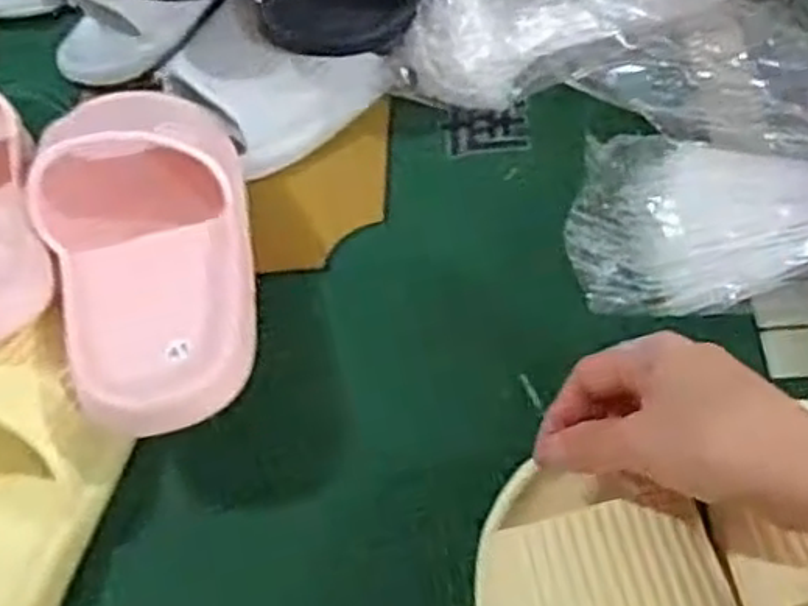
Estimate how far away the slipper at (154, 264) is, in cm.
50.5
